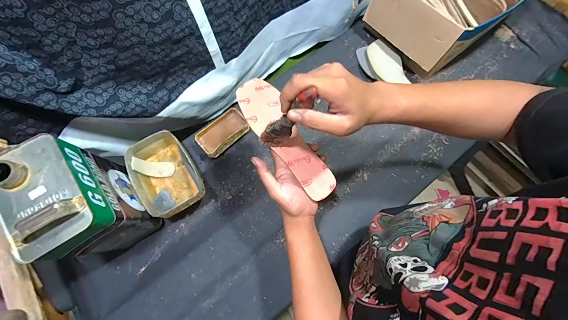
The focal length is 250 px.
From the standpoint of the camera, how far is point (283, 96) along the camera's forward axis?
0.28 meters

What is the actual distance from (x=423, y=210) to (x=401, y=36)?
0.45 m

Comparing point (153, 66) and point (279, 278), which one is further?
point (153, 66)

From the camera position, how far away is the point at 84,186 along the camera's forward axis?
36.9cm

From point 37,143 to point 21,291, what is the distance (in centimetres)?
23.0

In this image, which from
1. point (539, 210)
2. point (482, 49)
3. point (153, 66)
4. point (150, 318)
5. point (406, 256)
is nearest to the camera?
point (539, 210)

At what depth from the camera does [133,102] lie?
0.64 m

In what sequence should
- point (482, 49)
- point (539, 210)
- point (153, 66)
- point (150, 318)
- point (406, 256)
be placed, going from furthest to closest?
1. point (482, 49)
2. point (153, 66)
3. point (150, 318)
4. point (406, 256)
5. point (539, 210)

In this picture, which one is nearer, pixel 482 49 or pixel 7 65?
pixel 7 65

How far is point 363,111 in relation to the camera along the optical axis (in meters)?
0.29

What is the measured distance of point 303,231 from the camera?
0.39 metres

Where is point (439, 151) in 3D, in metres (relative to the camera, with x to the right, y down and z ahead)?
(0.393, -0.021, 0.621)

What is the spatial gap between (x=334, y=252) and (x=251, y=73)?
0.68 m

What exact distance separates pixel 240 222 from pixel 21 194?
365 millimetres

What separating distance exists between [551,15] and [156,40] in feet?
3.72

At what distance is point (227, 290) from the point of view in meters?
0.54

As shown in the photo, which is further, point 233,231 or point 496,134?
point 233,231

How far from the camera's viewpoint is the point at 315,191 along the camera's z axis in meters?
0.41

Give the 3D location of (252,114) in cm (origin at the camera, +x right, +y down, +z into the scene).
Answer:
(-5.4, -7.6, 41.4)

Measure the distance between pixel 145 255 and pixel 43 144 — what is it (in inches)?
12.98

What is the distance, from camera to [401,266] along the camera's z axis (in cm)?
29.6

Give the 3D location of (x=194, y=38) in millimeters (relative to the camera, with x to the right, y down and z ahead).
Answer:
(-225, -305, 619)

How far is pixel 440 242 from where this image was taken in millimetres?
297
